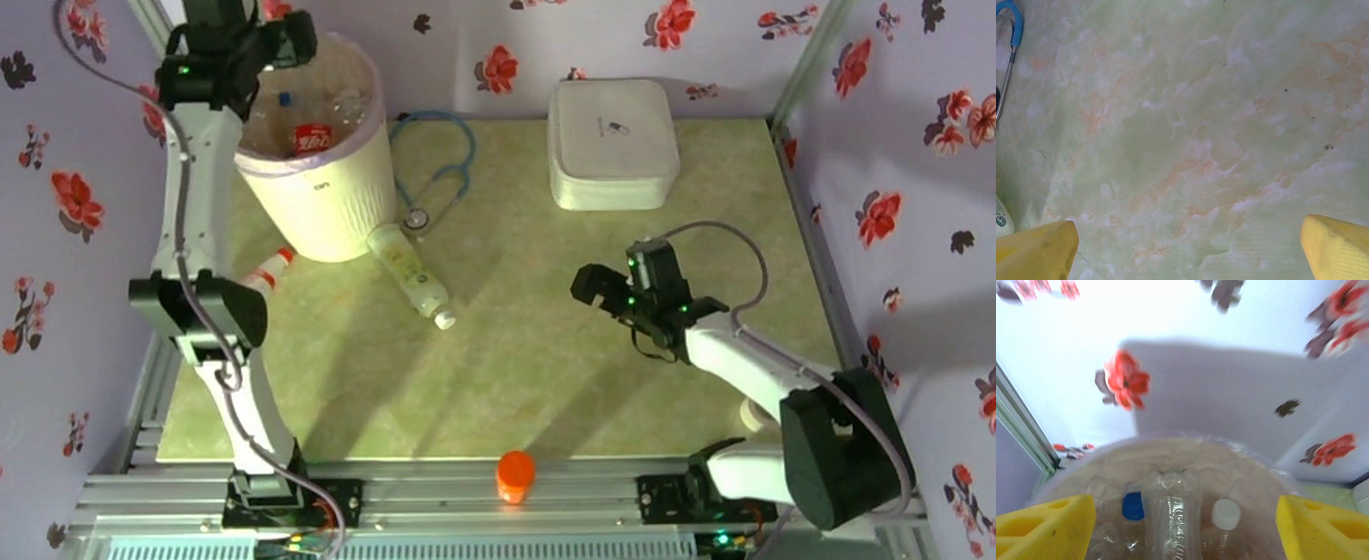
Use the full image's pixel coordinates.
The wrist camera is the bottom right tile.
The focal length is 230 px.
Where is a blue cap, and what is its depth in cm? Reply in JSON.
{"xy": [1133, 506], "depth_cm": 26.1}
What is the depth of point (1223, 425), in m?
0.419
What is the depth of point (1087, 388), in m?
0.367
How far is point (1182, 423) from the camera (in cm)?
42.2
